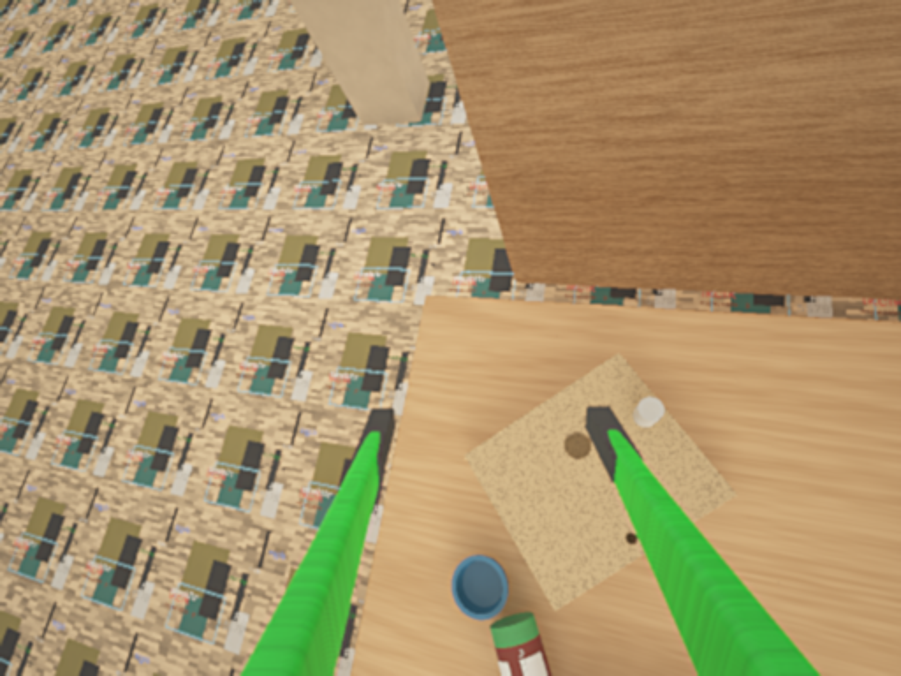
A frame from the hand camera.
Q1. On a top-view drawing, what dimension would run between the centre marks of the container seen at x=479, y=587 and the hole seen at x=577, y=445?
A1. 0.163 meters

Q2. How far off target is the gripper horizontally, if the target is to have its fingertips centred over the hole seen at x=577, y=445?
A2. 0.038 meters

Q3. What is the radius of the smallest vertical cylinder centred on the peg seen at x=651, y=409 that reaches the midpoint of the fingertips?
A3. 0.106 meters

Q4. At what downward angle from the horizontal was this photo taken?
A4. 66 deg

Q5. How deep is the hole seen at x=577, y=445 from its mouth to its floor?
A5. 0.019 meters

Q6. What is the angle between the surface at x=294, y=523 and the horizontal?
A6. 0 deg

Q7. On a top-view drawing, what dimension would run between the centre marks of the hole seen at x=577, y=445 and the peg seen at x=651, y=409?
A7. 0.069 meters

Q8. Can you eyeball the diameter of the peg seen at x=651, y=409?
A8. 0.021 meters

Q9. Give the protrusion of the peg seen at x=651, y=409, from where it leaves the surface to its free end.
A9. 0.041 meters

